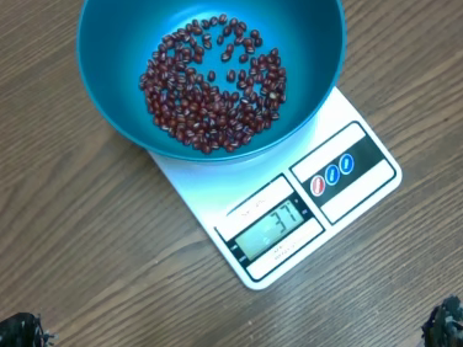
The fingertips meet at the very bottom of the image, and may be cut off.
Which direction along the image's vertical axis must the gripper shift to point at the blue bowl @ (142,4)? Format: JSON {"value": "up"}
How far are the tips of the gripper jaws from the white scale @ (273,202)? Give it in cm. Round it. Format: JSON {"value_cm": 22}
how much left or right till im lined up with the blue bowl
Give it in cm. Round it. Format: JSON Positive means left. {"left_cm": 7}
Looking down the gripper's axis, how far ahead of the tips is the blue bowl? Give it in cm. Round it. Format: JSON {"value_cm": 25}
